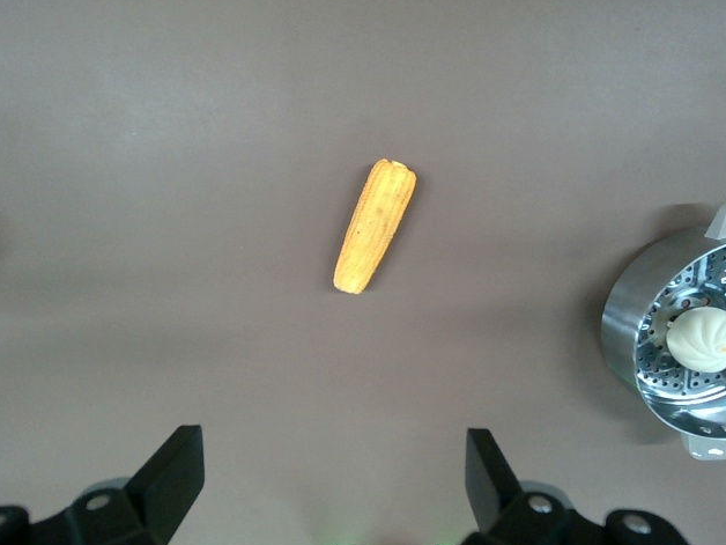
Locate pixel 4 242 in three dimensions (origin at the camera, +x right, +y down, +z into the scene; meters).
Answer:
(-0.438, -0.037, 0.546)

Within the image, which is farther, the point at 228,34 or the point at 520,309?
the point at 520,309

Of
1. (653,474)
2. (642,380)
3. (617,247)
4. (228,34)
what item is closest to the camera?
(228,34)

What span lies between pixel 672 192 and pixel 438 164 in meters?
0.276

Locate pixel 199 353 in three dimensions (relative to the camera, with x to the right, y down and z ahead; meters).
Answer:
(-0.212, 0.105, 0.579)

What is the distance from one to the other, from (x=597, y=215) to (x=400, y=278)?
0.798 feet

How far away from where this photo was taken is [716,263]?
1.750 ft

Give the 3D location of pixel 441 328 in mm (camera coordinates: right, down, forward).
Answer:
(98, 70, 564)

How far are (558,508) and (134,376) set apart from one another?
1.985 ft

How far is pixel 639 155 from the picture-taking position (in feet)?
1.652

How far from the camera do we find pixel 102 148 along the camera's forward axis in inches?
20.26

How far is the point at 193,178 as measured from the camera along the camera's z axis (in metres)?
0.522

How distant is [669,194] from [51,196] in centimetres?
72.8

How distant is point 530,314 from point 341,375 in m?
0.252

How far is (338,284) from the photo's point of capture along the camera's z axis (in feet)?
1.698

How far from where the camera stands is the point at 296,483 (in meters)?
0.629

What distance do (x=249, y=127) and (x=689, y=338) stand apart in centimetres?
57.6

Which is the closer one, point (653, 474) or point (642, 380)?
point (642, 380)

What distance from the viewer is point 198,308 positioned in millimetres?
563

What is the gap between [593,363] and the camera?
0.572m

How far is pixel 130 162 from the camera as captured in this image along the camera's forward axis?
20.39 inches

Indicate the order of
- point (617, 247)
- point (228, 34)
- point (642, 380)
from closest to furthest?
point (228, 34) → point (617, 247) → point (642, 380)

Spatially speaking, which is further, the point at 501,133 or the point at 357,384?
the point at 357,384
